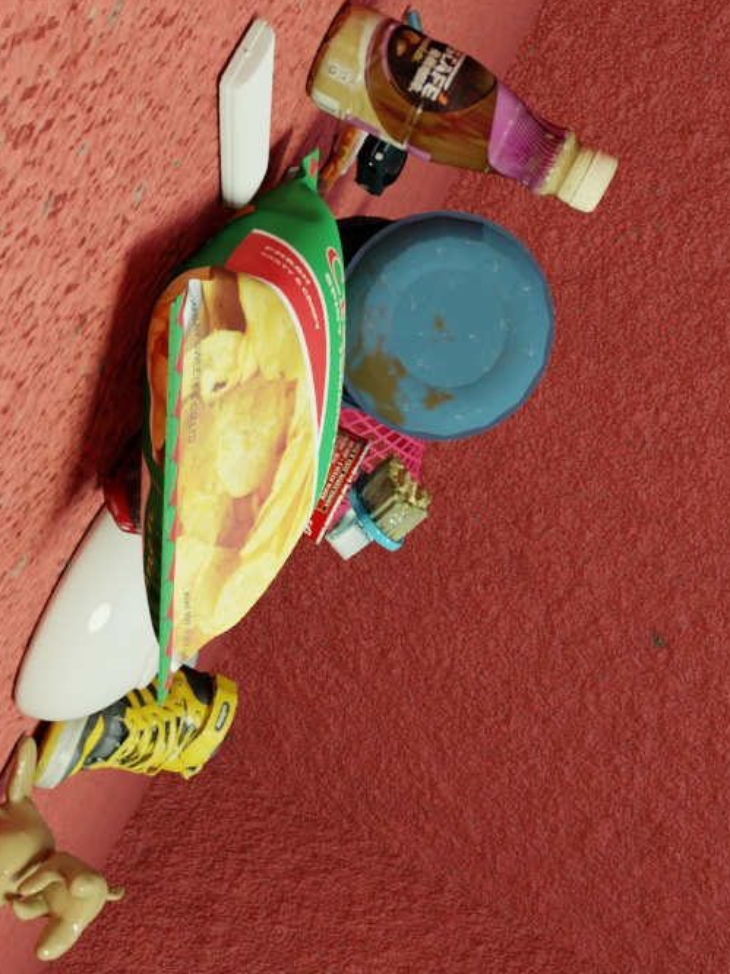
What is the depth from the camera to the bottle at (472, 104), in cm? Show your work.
Edges: (320, 43), (607, 188)
Real span across the line of sight: about 17.1 cm
Apparent span = sqrt((607 - 320)^2 + (188 - 43)^2) = 322 px
Focal length: about 1340 px
Depth = focal length * real span / apparent span = 1340 * 17.1 / 322 = 71.2 cm
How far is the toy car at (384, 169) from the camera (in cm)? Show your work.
Edges: (388, 143), (366, 191)
Real span across the line of sight: about 4.4 cm
Apparent span = sqrt((388 - 366)^2 + (191 - 143)^2) = 53 px
Depth = focal length * real span / apparent span = 1340 * 4.4 / 53 = 111.2 cm
